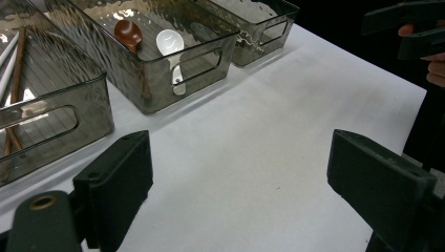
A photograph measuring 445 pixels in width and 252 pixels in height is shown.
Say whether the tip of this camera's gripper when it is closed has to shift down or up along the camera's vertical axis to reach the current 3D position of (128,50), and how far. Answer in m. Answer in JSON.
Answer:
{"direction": "up", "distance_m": 0.081}

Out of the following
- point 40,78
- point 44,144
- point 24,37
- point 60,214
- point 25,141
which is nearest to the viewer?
point 60,214

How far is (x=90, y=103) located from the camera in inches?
7.89

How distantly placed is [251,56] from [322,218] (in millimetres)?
266

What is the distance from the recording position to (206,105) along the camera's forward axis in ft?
1.00

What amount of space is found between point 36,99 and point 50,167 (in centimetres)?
7.6

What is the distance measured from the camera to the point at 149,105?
26.1cm

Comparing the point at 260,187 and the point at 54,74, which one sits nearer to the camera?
the point at 260,187

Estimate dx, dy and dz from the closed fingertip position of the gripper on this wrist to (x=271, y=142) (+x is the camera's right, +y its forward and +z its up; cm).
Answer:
(5.2, 17.3, -1.4)

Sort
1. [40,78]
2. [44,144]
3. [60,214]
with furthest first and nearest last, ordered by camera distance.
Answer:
[40,78]
[44,144]
[60,214]

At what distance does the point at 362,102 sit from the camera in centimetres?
39.0

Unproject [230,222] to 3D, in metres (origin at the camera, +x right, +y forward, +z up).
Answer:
(0.008, 0.209, -0.089)

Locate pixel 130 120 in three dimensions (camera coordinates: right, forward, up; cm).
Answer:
(-10.5, 26.3, 0.6)

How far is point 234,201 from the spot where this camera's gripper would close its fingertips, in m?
0.13

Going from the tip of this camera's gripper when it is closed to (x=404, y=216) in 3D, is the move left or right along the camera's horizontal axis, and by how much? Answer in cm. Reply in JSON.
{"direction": "right", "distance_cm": 4.0}

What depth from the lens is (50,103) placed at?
0.563ft

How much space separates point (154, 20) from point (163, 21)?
2.4 centimetres

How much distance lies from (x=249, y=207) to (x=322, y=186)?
9.5 cm

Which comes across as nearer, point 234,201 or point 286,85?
point 234,201

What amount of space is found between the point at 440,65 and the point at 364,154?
11.74 inches

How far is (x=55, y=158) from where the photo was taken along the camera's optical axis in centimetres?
20.7

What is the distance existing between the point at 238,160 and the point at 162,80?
0.402 ft

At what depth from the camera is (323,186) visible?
0.26m

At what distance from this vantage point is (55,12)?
31.9 cm

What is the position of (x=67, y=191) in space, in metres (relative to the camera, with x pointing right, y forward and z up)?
(-0.134, 0.196, -0.057)

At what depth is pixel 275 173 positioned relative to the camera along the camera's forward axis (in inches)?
10.06

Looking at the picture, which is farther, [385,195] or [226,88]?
[226,88]
